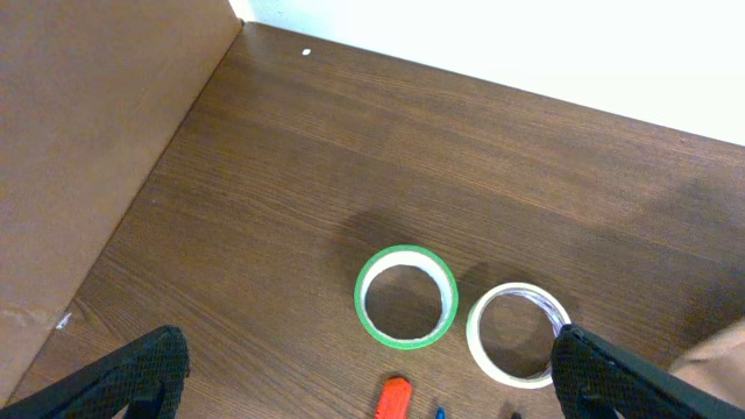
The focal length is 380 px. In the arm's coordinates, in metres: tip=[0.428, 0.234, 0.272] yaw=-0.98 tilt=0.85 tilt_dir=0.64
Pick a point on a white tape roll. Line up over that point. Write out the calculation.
White tape roll: pixel (529, 291)
Going straight down, the gripper lands at: (389, 360)
Gap right in the picture ≈ 0.133 m
Gap up in the picture ≈ 0.061 m
Picture right, in the arm's axes = (cos(yaw), sin(yaw)) = (cos(-0.98), sin(-0.98)) = (0.557, -0.830)
Picture up, in the arm's axes = (-sin(yaw), cos(yaw)) = (0.830, 0.557)
Move = gap right × picture right + gap up × picture up = 0.133 × (0.557, -0.830) + 0.061 × (0.830, 0.557) = (0.125, -0.076) m
Target = tip + move = (0.428, 0.234) + (0.125, -0.076) = (0.553, 0.158) m
Distance to move = √(0.125² + (-0.076)²) = 0.146 m
Lined up to begin with (within 0.02 m)? 0.146 ≥ 0.02, so no
